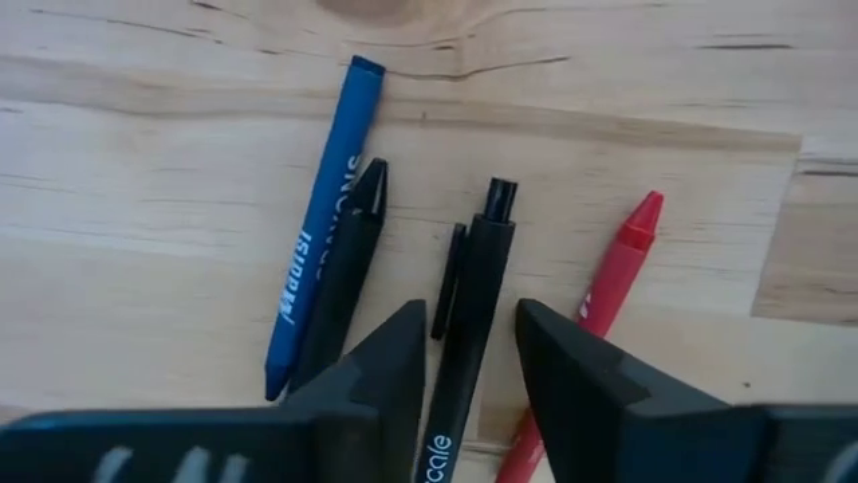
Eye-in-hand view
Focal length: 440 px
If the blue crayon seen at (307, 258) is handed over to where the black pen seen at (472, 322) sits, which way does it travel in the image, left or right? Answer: right
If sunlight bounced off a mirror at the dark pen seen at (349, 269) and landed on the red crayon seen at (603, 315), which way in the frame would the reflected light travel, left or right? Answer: right
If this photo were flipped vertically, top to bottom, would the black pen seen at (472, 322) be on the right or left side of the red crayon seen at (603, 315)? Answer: left
